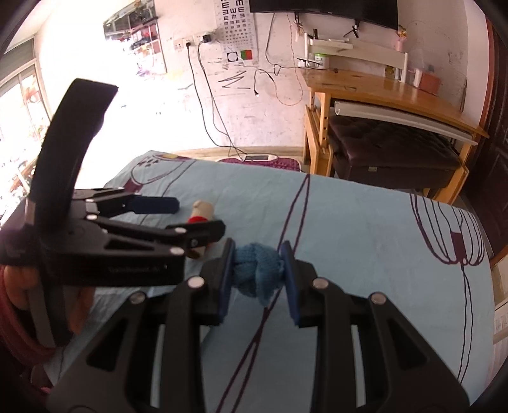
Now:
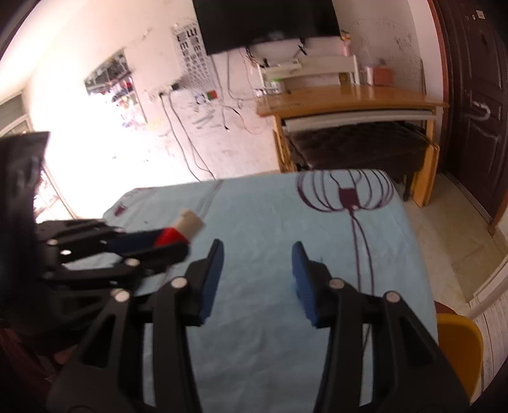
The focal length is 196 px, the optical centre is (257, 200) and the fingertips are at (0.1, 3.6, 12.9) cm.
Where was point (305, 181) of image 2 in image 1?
[421, 213]
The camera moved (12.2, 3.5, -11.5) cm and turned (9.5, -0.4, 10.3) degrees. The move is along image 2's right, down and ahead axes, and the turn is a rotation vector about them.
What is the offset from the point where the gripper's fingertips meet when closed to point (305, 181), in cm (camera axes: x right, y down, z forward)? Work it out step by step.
Match in image 1: (421, 213)
Lens distortion: too large to triangulate
Depth ≈ 27.9 cm
Right of the camera ≈ 7.0 cm
Down from the camera ≈ -2.8 cm
Offset = (right, down, depth) − fingertips = (7.0, -2.8, 27.9) − (0.1, 3.6, 12.9) = (6.9, -6.4, 15.0) cm
Would closing now pinch that exact spot? no
